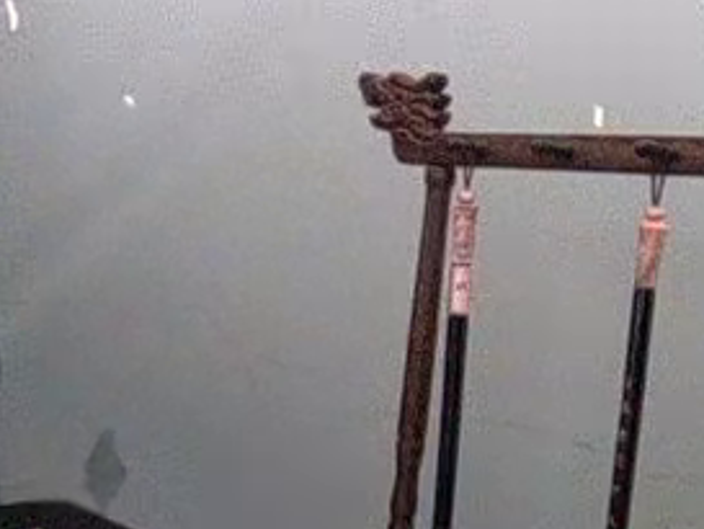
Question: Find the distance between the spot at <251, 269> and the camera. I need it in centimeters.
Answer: Approximately 76.0 cm.

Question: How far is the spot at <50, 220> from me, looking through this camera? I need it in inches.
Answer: Around 37.1 in.

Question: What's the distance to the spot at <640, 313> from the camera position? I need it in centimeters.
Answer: It's 36.4 cm away.

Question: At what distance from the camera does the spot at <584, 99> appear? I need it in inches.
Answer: Looks like 22.4 in.

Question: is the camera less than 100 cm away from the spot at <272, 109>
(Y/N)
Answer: Y

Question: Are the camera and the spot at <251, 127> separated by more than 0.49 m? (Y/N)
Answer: Y

